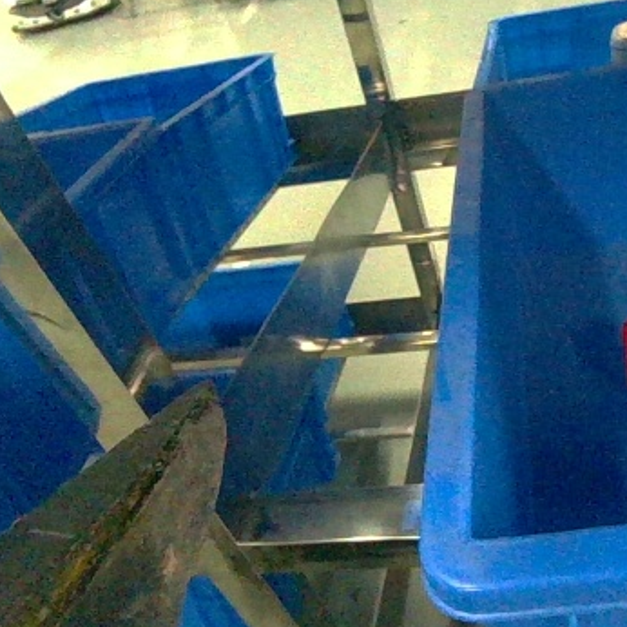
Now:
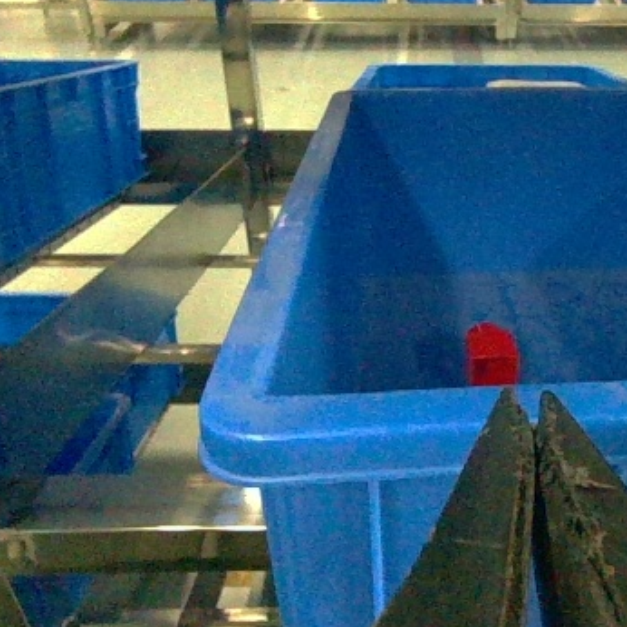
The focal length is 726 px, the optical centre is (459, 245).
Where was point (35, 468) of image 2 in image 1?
[264, 483]
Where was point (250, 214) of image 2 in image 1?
[395, 184]
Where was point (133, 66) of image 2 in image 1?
[269, 59]
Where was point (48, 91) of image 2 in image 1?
[204, 110]
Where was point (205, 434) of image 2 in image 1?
[428, 579]
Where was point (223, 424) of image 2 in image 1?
[442, 571]
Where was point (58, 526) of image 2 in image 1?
[293, 538]
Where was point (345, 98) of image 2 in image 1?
[476, 101]
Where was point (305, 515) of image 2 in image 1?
[515, 623]
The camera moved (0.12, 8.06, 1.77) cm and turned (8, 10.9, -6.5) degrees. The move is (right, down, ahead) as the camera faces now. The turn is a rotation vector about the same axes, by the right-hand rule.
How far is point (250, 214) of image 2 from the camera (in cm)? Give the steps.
Match in image 1: (395, 184)
Lens distortion: small
With the camera's turn undone = (395, 184) rotated by (-8, -10.9, 6.5) degrees = (254, 270)
Shift in y = 270 - 214 = 56 px
Pixels from centre = 270 - 245 = 25 px
Depth = (focal length * move down - pixels from centre * move ahead) / shift = (726 * 8.06 - 25 * 1.77) / 56 = (5851.56 - 44.25) / 56 = 5807.31 / 56 = 103.7 cm
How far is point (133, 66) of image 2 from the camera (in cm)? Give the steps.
Match in image 1: (269, 59)
Lens distortion: small
With the camera's turn undone = (269, 59) rotated by (-8, -10.9, 6.5) degrees = (138, 126)
Shift in y = 126 - 66 = 60 px
Pixels from centre = 126 - 245 = -119 px
Depth = (focal length * move down - pixels from centre * move ahead) / shift = (726 * 8.06 - (-119) * 1.77) / 60 = (5851.56 - (-210.63)) / 60 = 6062.19 / 60 = 101.0 cm
